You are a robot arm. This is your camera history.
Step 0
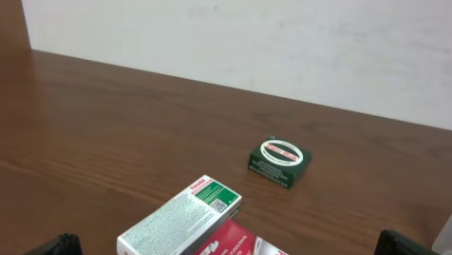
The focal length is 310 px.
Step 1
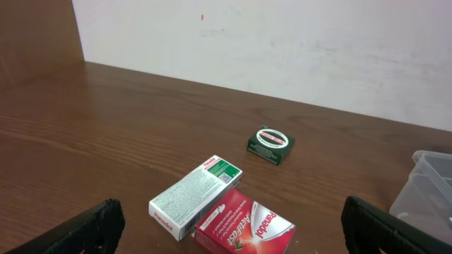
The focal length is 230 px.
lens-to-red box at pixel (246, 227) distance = 0.24 m
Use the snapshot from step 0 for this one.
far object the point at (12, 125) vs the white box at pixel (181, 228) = the point at (12, 125)
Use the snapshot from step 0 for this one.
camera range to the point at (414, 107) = 0.57 m
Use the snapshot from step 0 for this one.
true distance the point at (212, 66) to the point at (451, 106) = 0.44 m
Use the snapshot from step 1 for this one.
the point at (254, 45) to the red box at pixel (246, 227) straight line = 0.43 m
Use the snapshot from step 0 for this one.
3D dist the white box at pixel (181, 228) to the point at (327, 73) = 0.42 m
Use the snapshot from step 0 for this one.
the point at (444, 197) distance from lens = 0.40 m
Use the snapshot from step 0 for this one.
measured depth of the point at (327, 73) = 0.57 m
